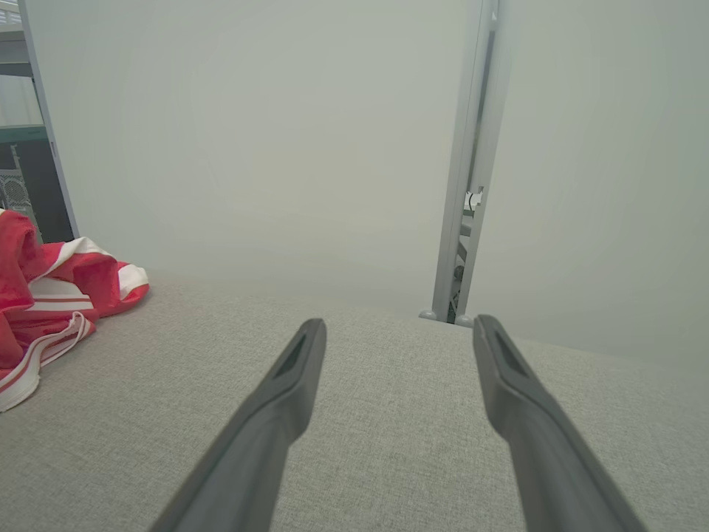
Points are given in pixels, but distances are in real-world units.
- the point at x=199, y=120–the point at x=234, y=298 distance: 473 mm
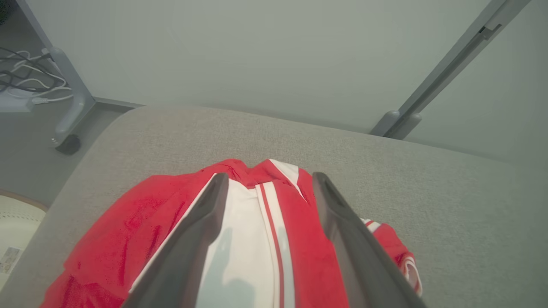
- the point at x=455, y=138–the point at x=133, y=116 distance: 890 mm
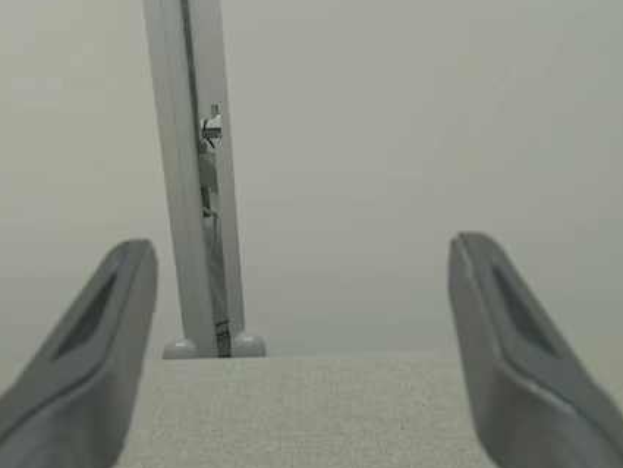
- the point at x=529, y=135–the point at x=233, y=405 distance: 424 mm
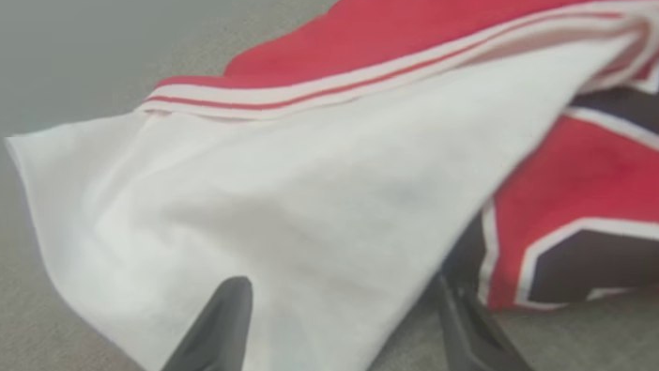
- the point at x=606, y=330–the point at x=314, y=154 distance: 76 mm
